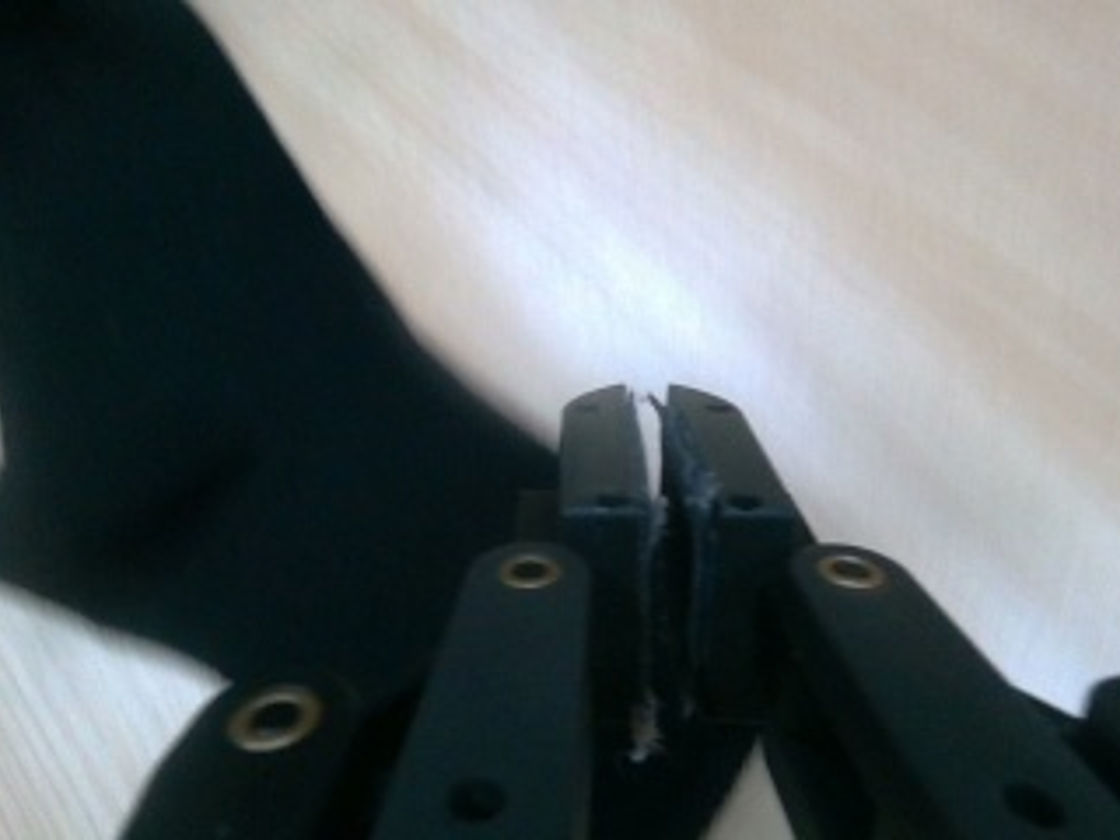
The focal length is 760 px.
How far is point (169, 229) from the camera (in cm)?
17.9
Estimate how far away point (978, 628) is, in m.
0.140
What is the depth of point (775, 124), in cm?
19.1
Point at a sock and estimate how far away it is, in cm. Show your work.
Position in the image: (197, 404)
Endpoints: (4, 467), (320, 212)
Size in the image = √((320 - 4)² + (467 - 212)²) = 406 px
True size ≈ 8.6 cm
Distance = focal length · true size / size in the image = 760 · 8.6 / 406 = 16.1 cm
